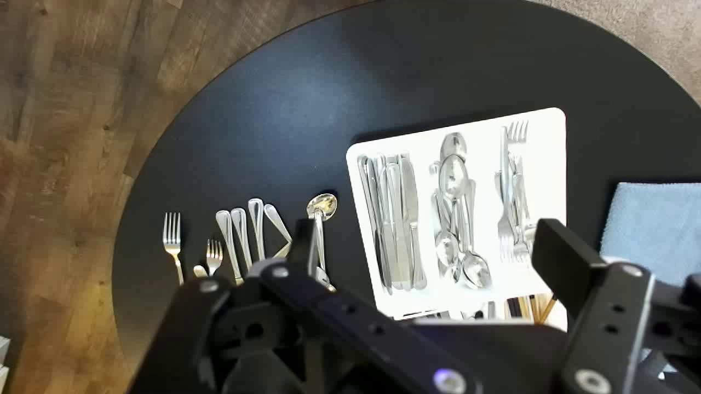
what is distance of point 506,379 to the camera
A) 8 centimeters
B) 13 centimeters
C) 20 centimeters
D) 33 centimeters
A)
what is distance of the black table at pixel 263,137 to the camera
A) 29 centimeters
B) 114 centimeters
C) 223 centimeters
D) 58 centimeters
D)
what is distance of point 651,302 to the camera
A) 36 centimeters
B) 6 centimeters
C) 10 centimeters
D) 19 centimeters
C)
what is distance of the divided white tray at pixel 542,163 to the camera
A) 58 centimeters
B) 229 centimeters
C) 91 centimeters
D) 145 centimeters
A)
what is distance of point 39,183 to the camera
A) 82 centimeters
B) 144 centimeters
B)
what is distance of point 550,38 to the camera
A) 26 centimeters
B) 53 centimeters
B)
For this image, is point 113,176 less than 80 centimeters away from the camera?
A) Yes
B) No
B)
